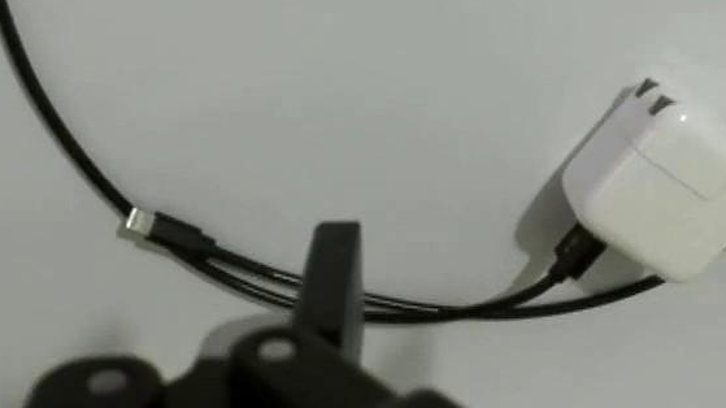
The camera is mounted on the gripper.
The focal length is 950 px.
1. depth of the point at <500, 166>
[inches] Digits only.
11.5
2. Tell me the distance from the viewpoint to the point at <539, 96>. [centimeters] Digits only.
28.0
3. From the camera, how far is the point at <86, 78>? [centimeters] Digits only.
27.3
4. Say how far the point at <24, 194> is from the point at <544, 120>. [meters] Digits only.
0.156
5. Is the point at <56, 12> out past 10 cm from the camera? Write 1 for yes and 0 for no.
1
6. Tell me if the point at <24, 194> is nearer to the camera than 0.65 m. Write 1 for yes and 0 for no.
1
